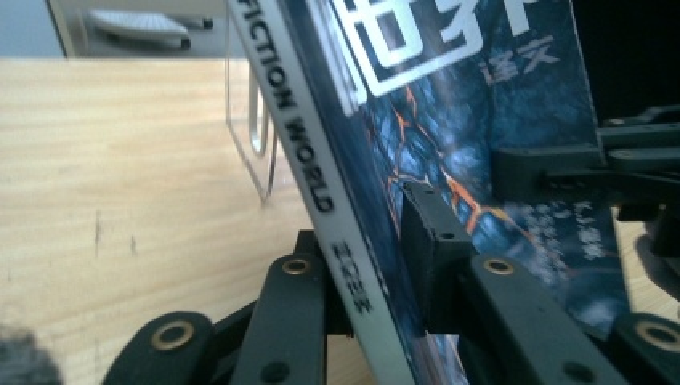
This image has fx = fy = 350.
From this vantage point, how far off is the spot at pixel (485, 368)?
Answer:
62 mm
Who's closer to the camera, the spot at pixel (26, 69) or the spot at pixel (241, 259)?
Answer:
the spot at pixel (241, 259)
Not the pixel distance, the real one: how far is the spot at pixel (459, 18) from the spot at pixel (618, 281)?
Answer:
139 mm
